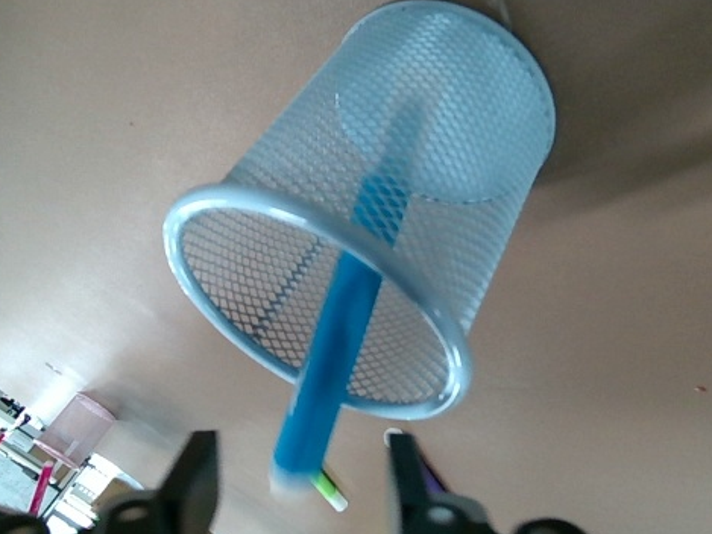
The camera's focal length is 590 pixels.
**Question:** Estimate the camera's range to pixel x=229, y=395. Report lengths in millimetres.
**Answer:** 578 mm.

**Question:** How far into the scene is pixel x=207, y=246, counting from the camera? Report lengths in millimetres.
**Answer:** 172 mm.

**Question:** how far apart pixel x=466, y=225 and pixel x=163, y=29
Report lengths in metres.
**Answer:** 0.167 m.

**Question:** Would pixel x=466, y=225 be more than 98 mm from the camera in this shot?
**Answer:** Yes.

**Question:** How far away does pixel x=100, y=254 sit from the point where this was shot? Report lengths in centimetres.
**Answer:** 45.9 cm.

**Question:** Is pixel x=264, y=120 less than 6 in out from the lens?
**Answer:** No.

